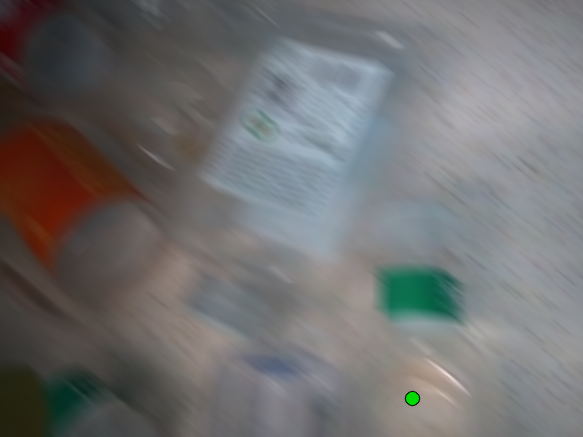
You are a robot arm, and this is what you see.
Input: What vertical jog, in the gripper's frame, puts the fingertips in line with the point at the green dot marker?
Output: Estimate: 12.7 centimetres down.
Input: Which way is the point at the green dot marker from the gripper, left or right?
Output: I'd say right.
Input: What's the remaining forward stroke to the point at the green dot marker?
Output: 11.9 centimetres more.
